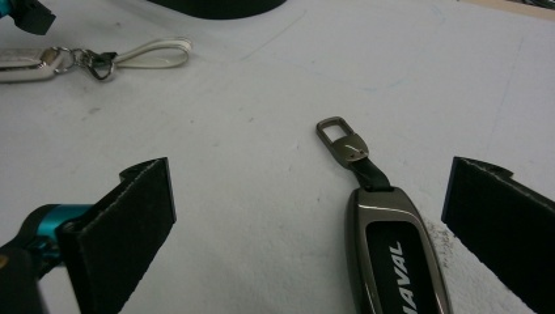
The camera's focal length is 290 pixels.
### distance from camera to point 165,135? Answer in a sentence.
I'd say 205 millimeters.

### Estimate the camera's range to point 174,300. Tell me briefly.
Estimated at 137 millimeters.

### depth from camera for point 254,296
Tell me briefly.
Estimated at 136 millimeters.

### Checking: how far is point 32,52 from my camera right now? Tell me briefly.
Roughly 250 millimeters from the viewpoint.

